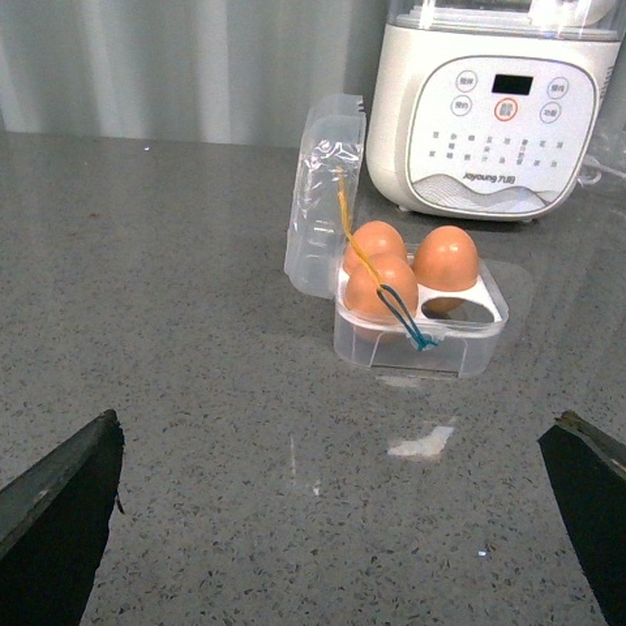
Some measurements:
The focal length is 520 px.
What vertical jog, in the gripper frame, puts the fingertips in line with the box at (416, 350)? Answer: Down 96mm.
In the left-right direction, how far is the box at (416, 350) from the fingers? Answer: Right 68mm.
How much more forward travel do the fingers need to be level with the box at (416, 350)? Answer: 176mm.
